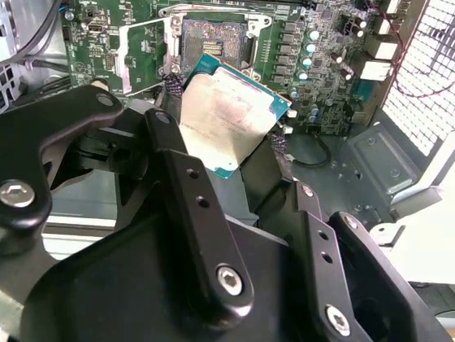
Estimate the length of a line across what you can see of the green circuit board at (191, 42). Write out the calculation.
Actual size ~ 28.2 cm
Opposite edges: (66, 42), (362, 42)
Size in pixels = 362 - 66 = 296 px
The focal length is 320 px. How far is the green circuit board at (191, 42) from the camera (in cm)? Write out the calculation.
Depth = focal length * actual size / size in pixels = 320 * 28.2 / 296 = 30.5 cm
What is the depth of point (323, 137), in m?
0.360
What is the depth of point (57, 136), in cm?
8.1
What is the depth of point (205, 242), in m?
0.069
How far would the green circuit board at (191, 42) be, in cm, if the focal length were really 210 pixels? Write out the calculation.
Depth = focal length * actual size / size in pixels = 210 * 28.2 / 296 = 20.0 cm
